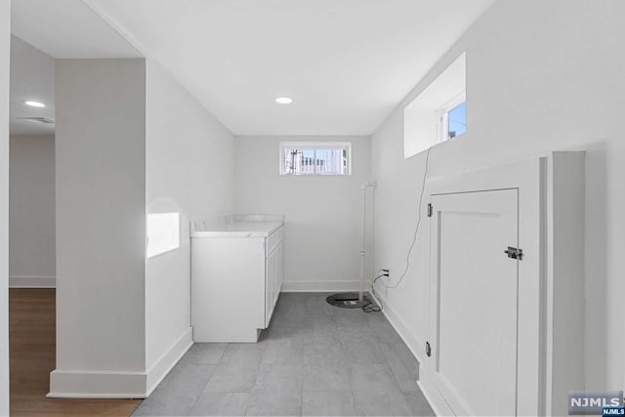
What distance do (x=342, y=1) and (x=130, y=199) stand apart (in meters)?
1.65

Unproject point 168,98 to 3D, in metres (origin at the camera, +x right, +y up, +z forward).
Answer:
(-1.04, 0.80, 2.49)

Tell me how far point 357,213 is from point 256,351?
98.1 inches

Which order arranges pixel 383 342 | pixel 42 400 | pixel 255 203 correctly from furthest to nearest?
pixel 255 203 → pixel 383 342 → pixel 42 400

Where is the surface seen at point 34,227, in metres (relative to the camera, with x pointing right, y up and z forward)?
(-4.00, -0.27, 4.95)

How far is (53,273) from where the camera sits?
195 inches

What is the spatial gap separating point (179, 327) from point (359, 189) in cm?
291

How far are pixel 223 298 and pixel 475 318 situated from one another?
2139mm

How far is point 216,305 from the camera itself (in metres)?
3.01

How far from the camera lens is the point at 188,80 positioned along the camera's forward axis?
2.62 meters

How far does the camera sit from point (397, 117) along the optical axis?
10.7ft

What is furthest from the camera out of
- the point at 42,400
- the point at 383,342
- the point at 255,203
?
the point at 255,203

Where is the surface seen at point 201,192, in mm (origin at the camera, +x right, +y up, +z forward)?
(-1058, 149, 3281)

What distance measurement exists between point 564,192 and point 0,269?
180 cm

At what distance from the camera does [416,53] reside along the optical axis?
2.12 m

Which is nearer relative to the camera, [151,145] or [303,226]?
[151,145]

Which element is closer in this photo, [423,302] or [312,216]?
[423,302]

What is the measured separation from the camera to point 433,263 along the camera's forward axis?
6.44 feet

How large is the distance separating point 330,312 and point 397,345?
1.02m

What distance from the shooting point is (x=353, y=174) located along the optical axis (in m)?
4.76

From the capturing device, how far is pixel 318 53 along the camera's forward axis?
213 cm

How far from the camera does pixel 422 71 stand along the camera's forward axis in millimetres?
2412

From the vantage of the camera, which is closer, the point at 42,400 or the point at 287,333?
the point at 42,400
